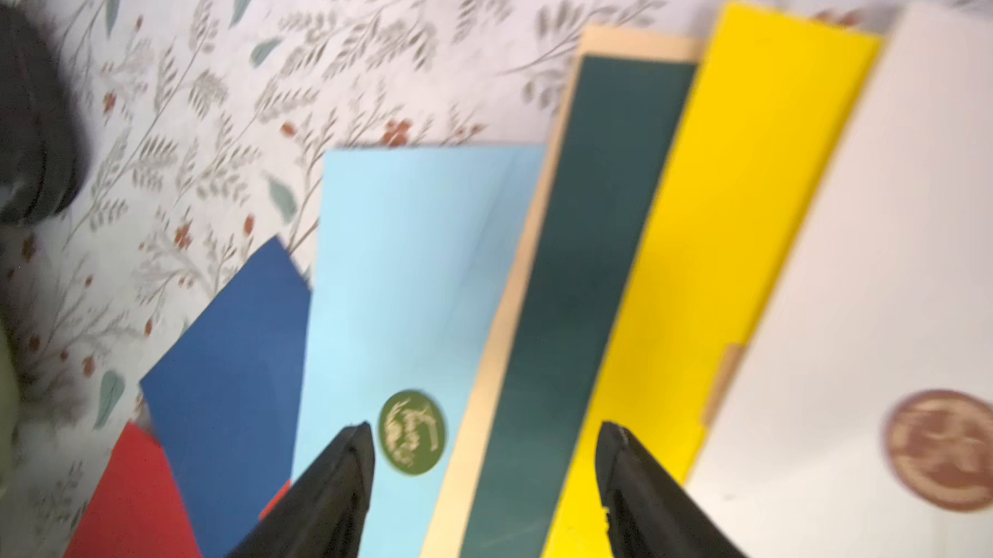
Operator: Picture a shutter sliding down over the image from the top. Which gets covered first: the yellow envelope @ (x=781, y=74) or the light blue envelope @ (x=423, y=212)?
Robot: the yellow envelope
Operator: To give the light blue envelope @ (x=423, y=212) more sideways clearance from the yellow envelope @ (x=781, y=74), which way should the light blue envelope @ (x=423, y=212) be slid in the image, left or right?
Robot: left
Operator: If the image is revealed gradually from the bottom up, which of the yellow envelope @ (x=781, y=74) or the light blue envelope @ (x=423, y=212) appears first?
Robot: the light blue envelope
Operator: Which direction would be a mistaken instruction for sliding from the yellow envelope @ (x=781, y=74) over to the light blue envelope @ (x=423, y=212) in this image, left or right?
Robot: right
